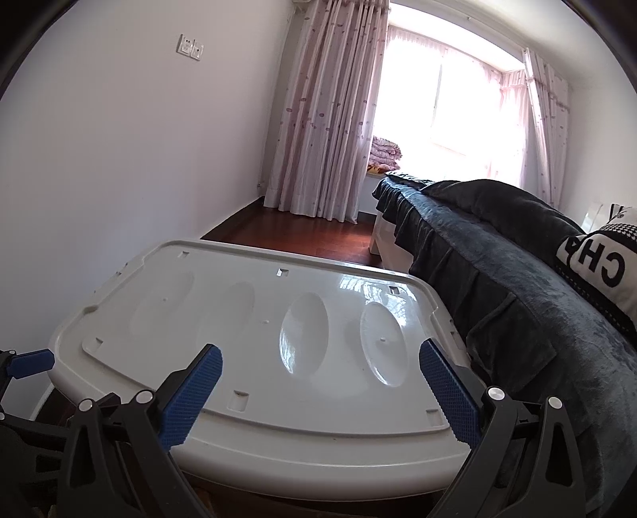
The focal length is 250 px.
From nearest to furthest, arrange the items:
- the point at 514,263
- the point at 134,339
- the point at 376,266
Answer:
the point at 134,339 < the point at 514,263 < the point at 376,266

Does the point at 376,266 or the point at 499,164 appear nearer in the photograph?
the point at 376,266

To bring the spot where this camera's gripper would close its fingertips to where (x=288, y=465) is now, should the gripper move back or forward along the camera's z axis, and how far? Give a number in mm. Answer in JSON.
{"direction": "forward", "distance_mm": 41}

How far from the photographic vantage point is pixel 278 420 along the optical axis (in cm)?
21.4

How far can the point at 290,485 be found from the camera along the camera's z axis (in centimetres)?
15.3

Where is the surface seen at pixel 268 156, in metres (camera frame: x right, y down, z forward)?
(-0.437, -1.004, 1.844)

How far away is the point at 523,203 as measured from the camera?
0.47 m

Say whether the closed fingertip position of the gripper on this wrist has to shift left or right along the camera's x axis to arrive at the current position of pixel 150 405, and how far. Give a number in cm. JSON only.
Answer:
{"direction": "left", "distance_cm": 5.5}

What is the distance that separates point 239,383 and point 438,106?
2743 mm

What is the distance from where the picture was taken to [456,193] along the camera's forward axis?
2.217 ft

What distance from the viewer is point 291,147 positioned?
1.77m

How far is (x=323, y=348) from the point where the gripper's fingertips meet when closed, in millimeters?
200

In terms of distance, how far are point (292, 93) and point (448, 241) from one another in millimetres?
1809

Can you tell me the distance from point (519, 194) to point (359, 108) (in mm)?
1556

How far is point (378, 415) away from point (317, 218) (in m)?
1.91

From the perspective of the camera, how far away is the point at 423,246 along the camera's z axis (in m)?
0.61

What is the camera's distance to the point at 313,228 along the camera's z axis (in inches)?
70.92

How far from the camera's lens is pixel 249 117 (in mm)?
1312

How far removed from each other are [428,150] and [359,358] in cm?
233.8

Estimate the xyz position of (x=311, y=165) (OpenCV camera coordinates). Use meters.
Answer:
(-0.077, -0.891, 1.815)

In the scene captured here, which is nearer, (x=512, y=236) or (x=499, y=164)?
(x=512, y=236)

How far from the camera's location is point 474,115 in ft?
6.03

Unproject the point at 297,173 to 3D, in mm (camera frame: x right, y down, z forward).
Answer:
(-191, -836, 1857)

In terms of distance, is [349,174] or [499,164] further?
[499,164]

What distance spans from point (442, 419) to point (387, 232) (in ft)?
3.49

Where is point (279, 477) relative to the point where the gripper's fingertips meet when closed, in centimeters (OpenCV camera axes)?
(-3.7, 13.7, 2.7)

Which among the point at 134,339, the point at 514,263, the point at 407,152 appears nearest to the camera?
the point at 134,339
